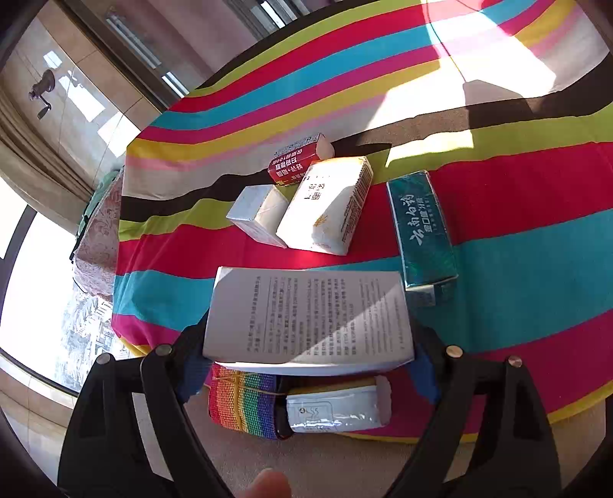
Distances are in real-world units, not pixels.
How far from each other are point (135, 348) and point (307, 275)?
290 millimetres

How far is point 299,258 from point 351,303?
89mm

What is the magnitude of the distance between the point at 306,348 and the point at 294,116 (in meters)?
0.342

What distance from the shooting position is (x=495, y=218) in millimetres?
110

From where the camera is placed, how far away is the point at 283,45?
14.12 inches

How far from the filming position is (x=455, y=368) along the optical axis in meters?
0.059

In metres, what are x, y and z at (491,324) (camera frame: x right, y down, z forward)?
(0.091, 0.042, 0.086)

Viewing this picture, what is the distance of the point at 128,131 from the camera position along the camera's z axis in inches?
20.14

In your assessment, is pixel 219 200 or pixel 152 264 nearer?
pixel 152 264

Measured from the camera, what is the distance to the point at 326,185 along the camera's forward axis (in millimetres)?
164

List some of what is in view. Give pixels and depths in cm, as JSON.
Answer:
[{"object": "small silver-white box", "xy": [257, 213], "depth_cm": 16.6}, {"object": "white packet", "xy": [326, 203], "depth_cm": 15.6}, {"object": "green box", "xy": [422, 230], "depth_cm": 10.4}, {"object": "rainbow strap", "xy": [241, 402], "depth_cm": 9.9}, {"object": "red box", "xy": [297, 159], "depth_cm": 20.8}, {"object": "silver-white packet", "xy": [337, 408], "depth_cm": 8.2}]

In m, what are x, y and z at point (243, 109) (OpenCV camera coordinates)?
(-0.126, -0.248, 0.391)

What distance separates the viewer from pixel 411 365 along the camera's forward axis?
0.083m

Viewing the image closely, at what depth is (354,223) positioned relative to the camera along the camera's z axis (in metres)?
0.160

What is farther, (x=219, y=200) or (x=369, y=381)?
(x=219, y=200)

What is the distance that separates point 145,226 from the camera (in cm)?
31.2

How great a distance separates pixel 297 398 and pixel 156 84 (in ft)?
2.868

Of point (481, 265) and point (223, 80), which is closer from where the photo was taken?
point (481, 265)
